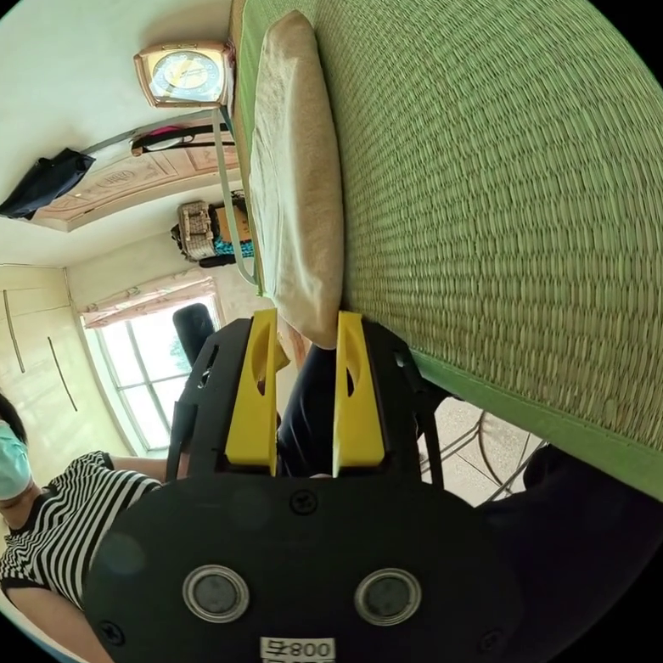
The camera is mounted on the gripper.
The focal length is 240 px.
The actual distance between the surface at x=310, y=112 and the surface at x=159, y=140 is close to 123.7 centimetres.
Along the camera's viewing axis, the surface at x=398, y=307 is 12.9 centimetres out.
Of the surface at x=466, y=372 and the surface at x=159, y=140, the more remote from the camera is the surface at x=159, y=140.
Seen from the camera, the surface at x=316, y=209 lies at a depth of 15.7 centimetres.
From the viewpoint of this photo, the surface at x=310, y=112 is 12.8 centimetres away.
From where the picture was taken, the surface at x=477, y=450 is about 70.0 centimetres away.
The camera is separated from the surface at x=449, y=257 by 8.8 centimetres.
Measured in 3D, the distance from the surface at x=316, y=209 to the surface at x=466, y=372 is 14.0 centimetres.
